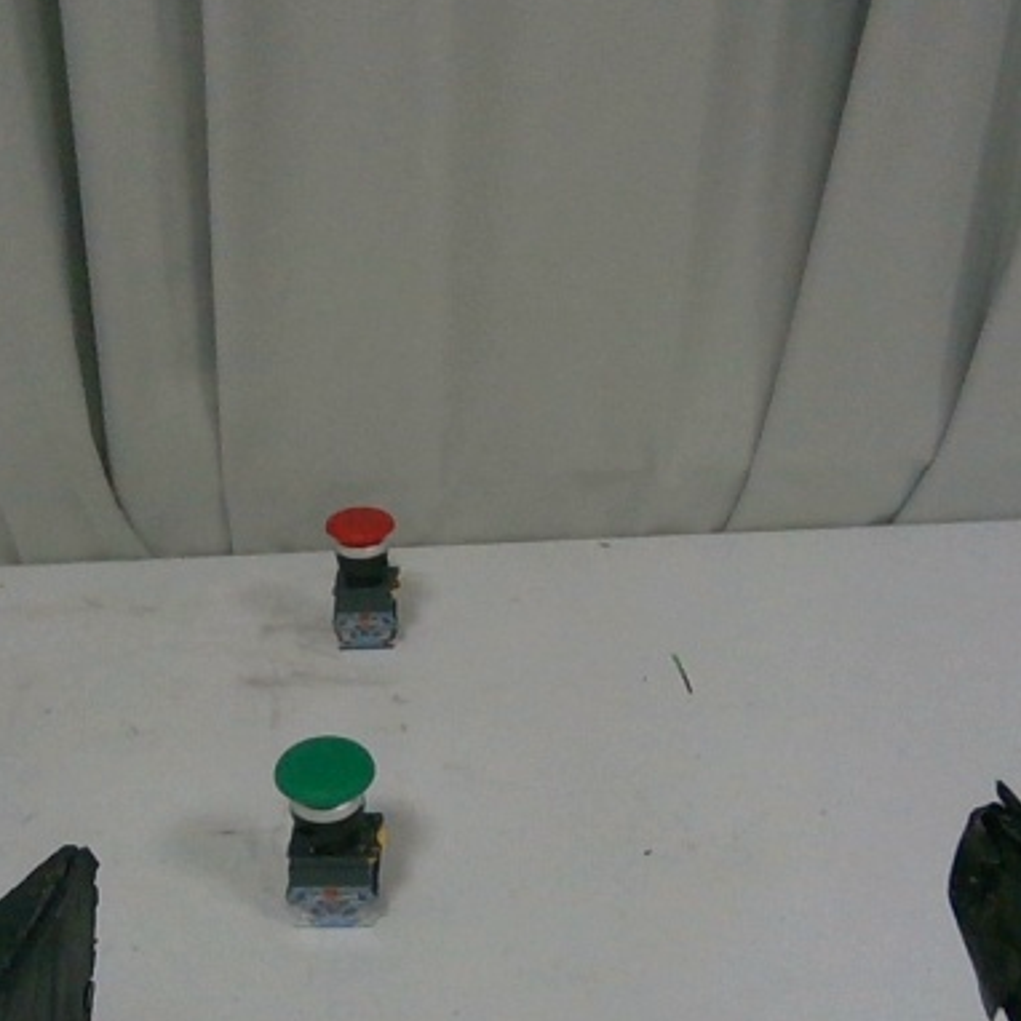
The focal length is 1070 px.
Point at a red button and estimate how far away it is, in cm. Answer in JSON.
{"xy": [362, 525], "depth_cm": 58.6}
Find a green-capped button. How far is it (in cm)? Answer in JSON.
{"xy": [327, 771], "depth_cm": 40.1}
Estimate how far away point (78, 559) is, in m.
0.714
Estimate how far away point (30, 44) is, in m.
0.529
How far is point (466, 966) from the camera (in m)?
0.415
